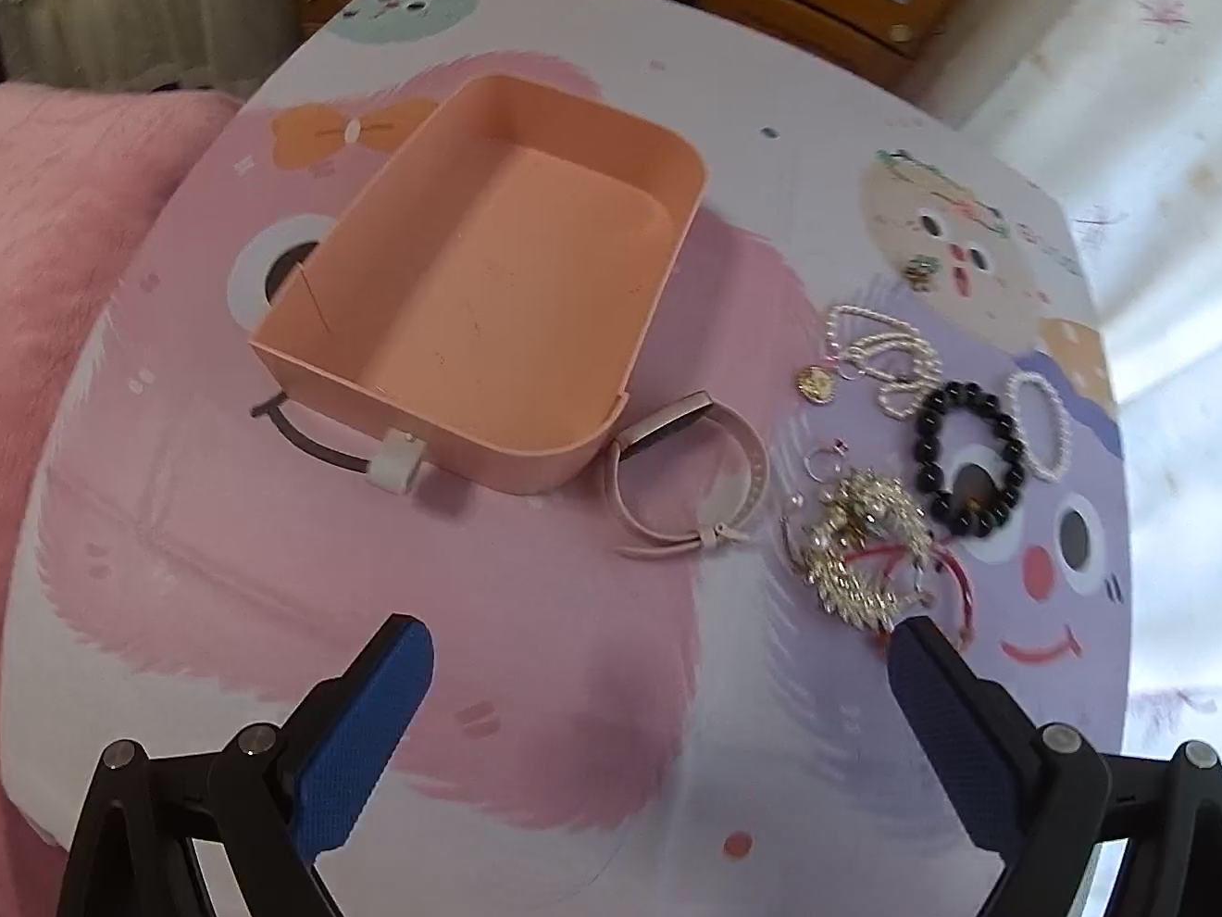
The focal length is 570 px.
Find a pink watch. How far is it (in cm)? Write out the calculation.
Pixel: (679, 416)
Endpoints: (607, 489), (766, 457)
Apparent size = √((766 − 607)² + (489 − 457)²) = 162 px
True size ≈ 7.0 cm
Distance from the camera = focal length × true size / apparent size = 570 × 7.0 / 162 = 24.6 cm
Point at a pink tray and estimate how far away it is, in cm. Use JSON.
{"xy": [479, 303], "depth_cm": 23.7}
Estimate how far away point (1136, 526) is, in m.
0.32
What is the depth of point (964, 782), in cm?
7.4
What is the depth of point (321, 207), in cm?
23.3
